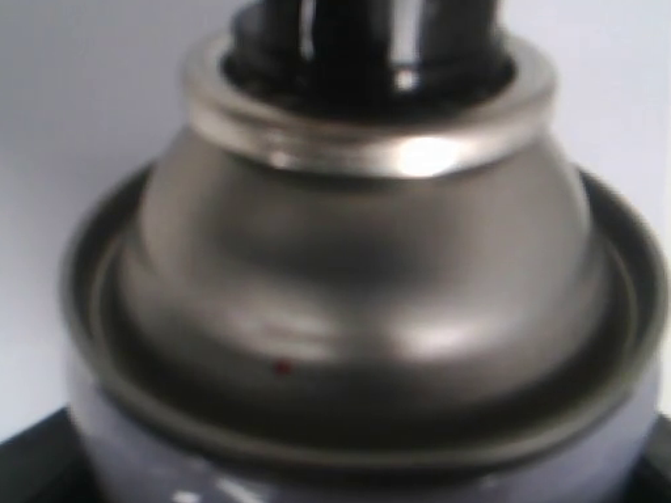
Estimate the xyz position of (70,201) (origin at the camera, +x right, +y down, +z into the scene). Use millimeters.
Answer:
(-61, -12, 150)

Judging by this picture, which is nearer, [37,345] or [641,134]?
[37,345]

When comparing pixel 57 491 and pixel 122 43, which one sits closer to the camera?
pixel 57 491

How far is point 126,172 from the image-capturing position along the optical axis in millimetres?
153

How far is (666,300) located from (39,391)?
0.19 meters

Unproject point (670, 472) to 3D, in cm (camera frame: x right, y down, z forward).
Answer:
(3.8, 2.5, 7.5)

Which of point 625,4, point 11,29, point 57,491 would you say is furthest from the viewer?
point 625,4

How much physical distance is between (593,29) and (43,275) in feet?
0.54

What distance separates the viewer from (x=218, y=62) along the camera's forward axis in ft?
0.51

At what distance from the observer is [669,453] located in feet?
0.26

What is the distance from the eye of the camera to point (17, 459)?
0.08 metres

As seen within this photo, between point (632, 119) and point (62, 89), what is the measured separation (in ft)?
0.53

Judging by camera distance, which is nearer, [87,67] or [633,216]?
[87,67]

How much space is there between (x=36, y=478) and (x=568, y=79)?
170mm

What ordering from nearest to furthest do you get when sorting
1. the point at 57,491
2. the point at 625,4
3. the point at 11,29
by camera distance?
the point at 57,491 → the point at 11,29 → the point at 625,4

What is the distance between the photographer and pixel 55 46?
0.14 meters

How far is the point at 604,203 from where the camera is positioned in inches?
7.97

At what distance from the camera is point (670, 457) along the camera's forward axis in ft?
0.26

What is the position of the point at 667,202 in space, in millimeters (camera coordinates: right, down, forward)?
(108, -16, 210)

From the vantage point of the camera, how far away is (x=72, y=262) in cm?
15.3

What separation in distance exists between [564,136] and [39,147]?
0.14 meters

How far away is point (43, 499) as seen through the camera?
7.2cm

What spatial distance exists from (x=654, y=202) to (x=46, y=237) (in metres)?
0.18
